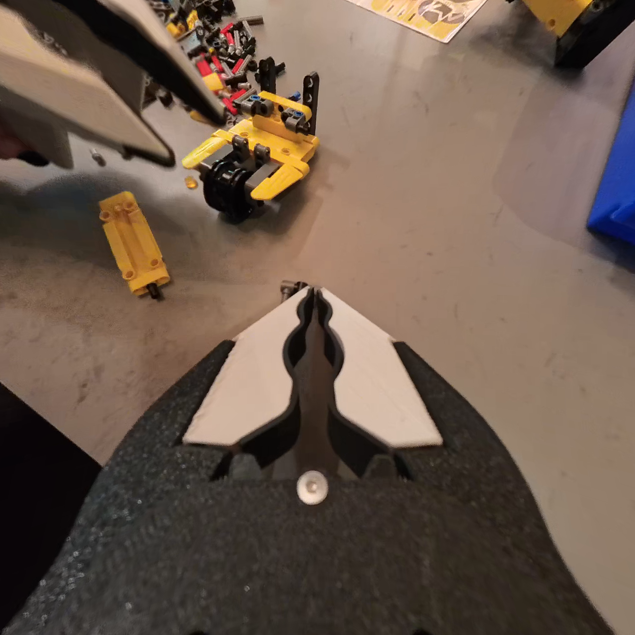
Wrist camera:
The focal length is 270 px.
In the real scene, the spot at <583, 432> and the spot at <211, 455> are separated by 18.4 centimetres, point to point.
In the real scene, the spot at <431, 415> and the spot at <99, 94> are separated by 14.0 centimetres, point to point.
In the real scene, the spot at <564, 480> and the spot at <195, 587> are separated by 17.6 centimetres, point to point.
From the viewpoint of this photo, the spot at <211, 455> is 6.2 centimetres away.
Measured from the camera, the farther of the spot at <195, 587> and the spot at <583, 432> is the spot at <583, 432>.
